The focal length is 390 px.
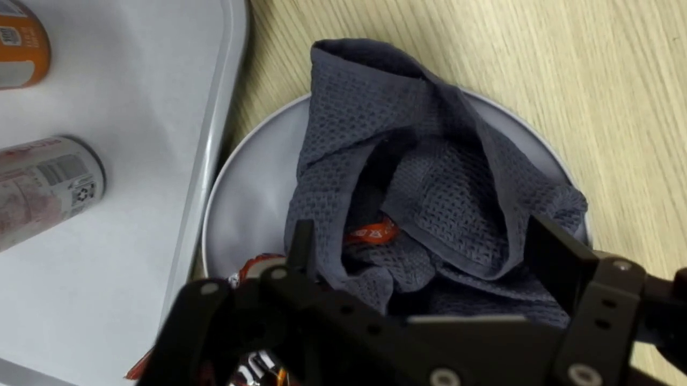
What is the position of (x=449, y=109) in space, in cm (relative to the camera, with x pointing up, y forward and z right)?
(4.5, 22.1, 5.8)

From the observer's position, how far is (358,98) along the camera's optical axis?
0.689 feet

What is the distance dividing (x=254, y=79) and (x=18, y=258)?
25.3cm

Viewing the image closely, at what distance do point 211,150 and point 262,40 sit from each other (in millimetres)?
78

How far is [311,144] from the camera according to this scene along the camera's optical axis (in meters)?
0.222

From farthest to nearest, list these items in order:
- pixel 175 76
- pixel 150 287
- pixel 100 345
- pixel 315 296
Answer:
pixel 100 345, pixel 150 287, pixel 175 76, pixel 315 296

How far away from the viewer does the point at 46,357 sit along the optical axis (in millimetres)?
353

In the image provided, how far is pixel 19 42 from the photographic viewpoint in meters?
0.237

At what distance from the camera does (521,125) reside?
0.758ft

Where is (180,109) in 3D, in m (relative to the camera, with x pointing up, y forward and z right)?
(0.053, 0.265, -0.113)

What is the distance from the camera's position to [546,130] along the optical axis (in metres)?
0.247

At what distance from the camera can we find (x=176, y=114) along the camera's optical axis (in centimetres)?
26.6

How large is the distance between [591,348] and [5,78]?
0.316 m

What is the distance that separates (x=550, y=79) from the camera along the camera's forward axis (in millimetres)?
237

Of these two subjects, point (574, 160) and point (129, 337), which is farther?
point (129, 337)

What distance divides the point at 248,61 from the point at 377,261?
5.96 inches

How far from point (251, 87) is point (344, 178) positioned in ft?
0.316

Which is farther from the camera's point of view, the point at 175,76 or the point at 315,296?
the point at 175,76

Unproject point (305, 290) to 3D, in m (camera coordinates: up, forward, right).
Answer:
(-0.027, 0.103, -0.011)

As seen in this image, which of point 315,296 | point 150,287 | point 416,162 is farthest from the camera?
point 150,287

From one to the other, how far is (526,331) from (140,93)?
269mm

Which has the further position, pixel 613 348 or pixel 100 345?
pixel 100 345

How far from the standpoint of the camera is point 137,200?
0.291 m
